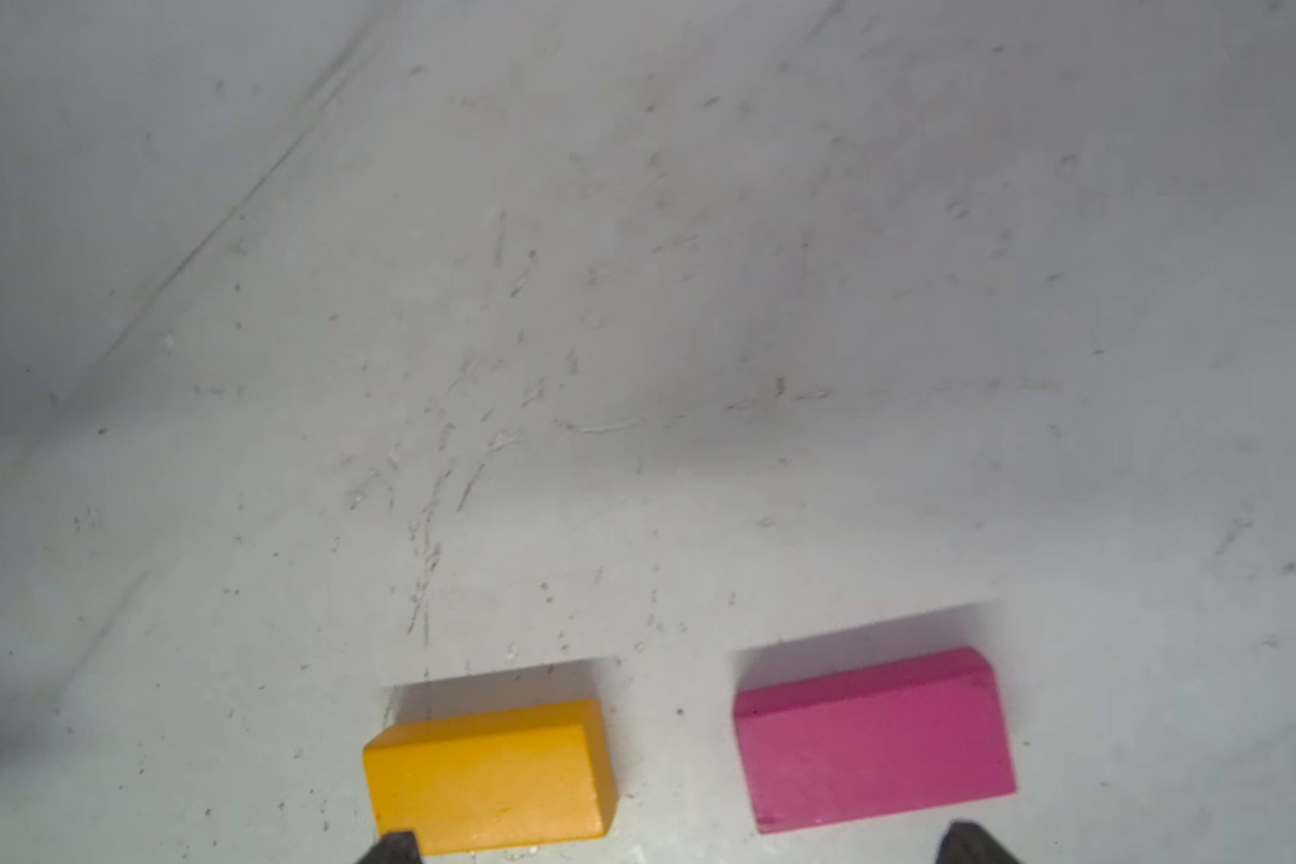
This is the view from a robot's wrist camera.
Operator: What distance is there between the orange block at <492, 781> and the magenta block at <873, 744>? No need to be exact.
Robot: I'd say 94 millimeters.
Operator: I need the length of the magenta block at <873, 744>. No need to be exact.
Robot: Approximately 60 millimeters.
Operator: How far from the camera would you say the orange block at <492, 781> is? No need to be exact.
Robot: Roughly 158 millimeters from the viewpoint.
